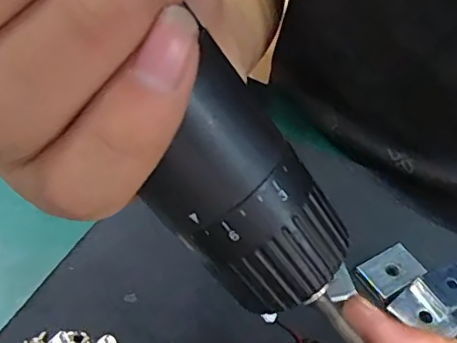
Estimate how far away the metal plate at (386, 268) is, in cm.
24.9
